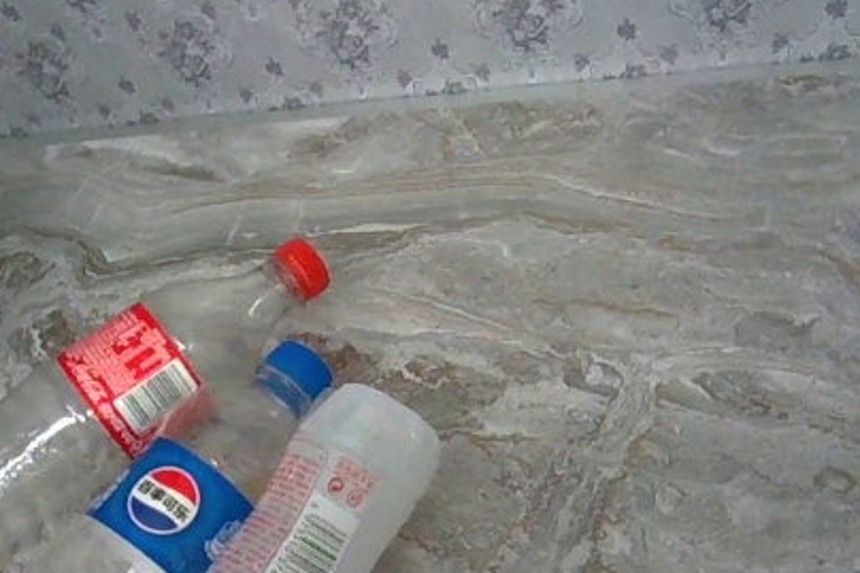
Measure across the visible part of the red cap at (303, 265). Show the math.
True size ~ 3.0 cm
Edges: (285, 241), (322, 291)
Apparent size = sqrt((322 - 285)**2 + (291 - 241)**2) = 62 px
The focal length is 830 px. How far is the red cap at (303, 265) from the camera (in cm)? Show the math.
Depth = focal length * true size / apparent size = 830 * 3.0 / 62 = 40.2 cm
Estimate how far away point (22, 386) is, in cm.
38.4
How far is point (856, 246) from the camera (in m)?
0.384
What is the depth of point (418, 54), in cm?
54.1
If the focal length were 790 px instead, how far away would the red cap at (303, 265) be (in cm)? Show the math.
Depth = focal length * true size / apparent size = 790 * 3.0 / 62 = 38.2 cm
